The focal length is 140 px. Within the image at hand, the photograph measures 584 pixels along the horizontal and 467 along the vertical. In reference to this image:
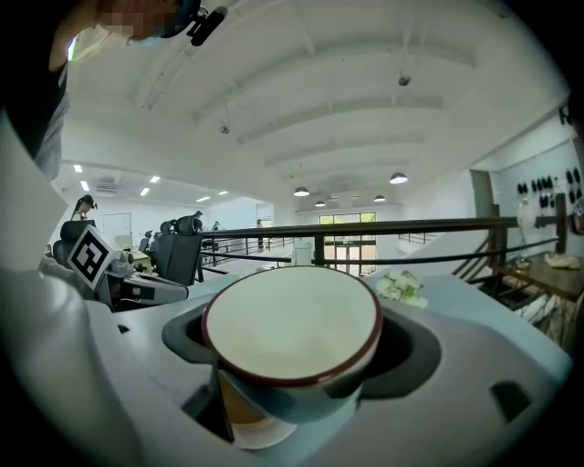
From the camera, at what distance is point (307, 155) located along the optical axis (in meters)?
4.18

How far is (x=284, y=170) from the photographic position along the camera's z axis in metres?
5.14

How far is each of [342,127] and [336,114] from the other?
581mm

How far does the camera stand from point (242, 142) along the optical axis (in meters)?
3.51

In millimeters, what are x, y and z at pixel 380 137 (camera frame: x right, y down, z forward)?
(2502, -2685, 3107)

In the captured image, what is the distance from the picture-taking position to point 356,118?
2666 mm

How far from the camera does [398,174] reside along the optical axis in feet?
10.35

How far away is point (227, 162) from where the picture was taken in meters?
3.37

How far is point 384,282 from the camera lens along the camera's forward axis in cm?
40.1

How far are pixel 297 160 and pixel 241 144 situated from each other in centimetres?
195.9

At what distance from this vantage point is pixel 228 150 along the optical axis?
3.32 m

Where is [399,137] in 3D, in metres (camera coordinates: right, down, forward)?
(3.043, -2.700, 2.927)

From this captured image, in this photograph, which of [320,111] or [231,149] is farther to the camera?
[231,149]

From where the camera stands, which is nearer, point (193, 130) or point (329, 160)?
point (193, 130)

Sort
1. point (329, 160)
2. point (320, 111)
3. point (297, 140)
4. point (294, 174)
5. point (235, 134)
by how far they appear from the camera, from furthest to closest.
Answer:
point (294, 174) > point (329, 160) > point (297, 140) > point (235, 134) > point (320, 111)

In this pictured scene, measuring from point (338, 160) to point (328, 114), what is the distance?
2041 millimetres

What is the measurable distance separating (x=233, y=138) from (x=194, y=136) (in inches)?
48.27

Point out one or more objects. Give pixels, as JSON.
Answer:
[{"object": "cup", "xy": [297, 330]}]
